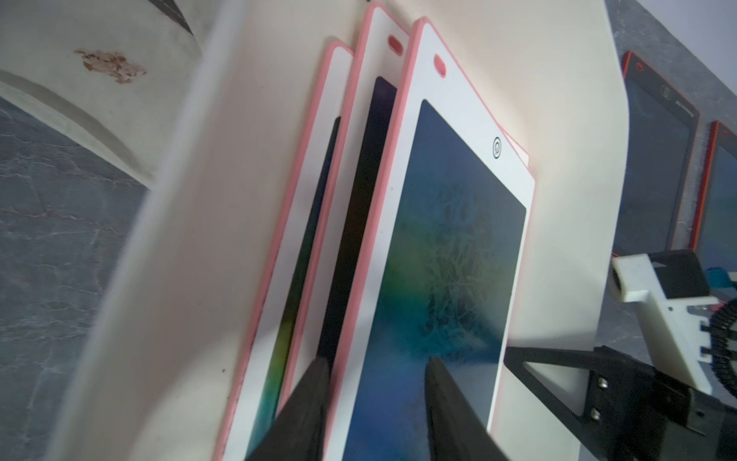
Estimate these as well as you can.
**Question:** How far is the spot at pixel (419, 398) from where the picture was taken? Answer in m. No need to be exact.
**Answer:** 0.13 m

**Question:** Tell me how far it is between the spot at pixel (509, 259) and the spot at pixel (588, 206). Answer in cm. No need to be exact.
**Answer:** 6 cm

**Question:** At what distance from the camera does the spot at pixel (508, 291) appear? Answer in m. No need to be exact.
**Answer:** 0.19 m

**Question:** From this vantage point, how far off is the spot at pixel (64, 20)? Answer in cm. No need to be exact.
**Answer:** 14 cm

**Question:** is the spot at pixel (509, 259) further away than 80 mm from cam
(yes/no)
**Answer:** Yes

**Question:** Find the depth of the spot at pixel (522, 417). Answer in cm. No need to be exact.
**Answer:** 19 cm

